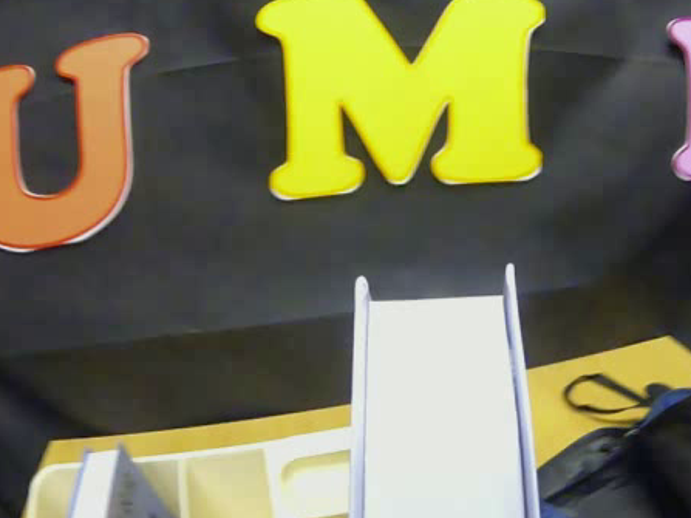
the point at (139, 178) distance from viewpoint (mm) = 584
the point at (74, 138) distance from viewpoint (mm) = 551
the point at (292, 200) distance from viewpoint (mm) = 622
the point at (194, 109) distance from viewpoint (mm) = 571
the point at (153, 201) distance from viewpoint (mm) = 594
the point at (466, 500) distance from viewpoint (mm) = 102
straight-line distance the point at (466, 500) to the point at (292, 200) (mm) = 551
the point at (194, 109)–the point at (139, 178) distance (mm) = 117
